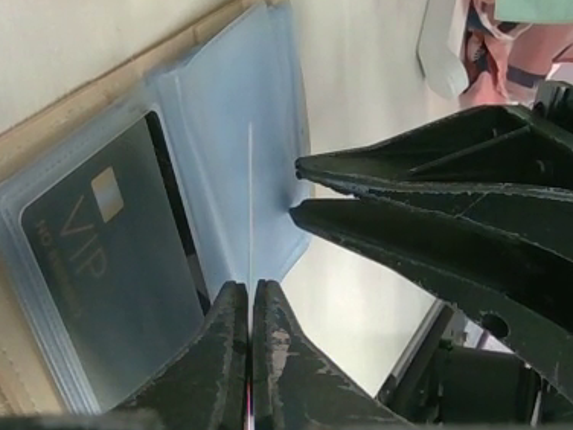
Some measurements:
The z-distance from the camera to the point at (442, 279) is 21.7 cm.
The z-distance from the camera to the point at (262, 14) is 20.6 cm.
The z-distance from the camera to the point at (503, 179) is 22.7 cm.
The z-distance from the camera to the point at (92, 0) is 15.6 cm.
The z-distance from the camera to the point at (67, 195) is 14.0 cm.
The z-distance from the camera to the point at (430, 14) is 43.9 cm.
